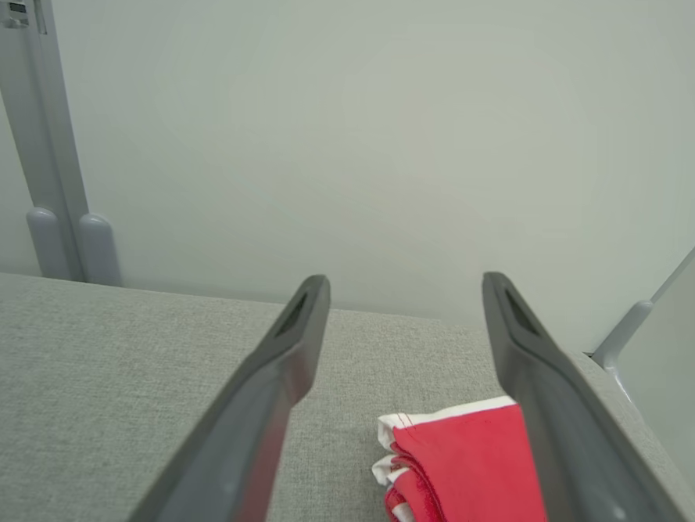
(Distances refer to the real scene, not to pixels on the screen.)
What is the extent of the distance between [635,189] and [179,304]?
656 millimetres

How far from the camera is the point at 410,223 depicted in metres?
0.59

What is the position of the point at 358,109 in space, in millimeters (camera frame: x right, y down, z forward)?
(15, -191, 488)

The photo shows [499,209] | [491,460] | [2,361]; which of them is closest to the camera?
[491,460]

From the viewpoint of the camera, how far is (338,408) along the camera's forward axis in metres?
0.25

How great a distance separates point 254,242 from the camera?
23.76 inches

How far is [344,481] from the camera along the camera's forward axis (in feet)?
0.69

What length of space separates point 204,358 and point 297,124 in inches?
13.27

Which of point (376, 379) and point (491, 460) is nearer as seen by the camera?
point (491, 460)

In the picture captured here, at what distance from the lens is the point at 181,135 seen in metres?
0.51

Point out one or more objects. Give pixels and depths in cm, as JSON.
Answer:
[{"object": "folded red garment", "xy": [469, 468], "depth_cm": 18.4}]

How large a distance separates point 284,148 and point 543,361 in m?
0.49

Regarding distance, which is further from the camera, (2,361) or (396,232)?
(396,232)

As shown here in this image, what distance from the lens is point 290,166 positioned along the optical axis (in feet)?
1.75

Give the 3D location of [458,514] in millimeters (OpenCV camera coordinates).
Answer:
(47, 108, 160)

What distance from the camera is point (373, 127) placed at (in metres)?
0.50

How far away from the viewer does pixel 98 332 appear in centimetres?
26.3

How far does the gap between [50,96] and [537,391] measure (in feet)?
1.97
